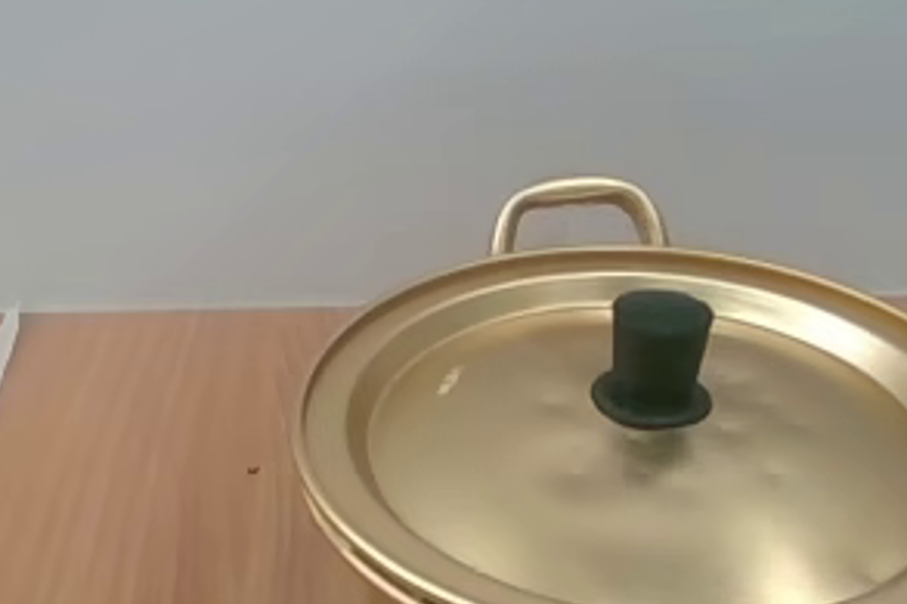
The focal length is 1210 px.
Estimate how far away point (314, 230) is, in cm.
48.3
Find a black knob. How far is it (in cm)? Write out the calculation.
Location: (654, 354)
Edges: (650, 429), (655, 290)
Apparent size = sqrt((655 - 650)**2 + (429 - 290)**2) = 139 px
Real size ~ 3.2 cm
Distance from the camera = focal length * real size / apparent size = 1210 * 3.2 / 139 = 27.9 cm
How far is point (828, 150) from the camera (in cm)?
46.6
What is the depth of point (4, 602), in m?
0.347
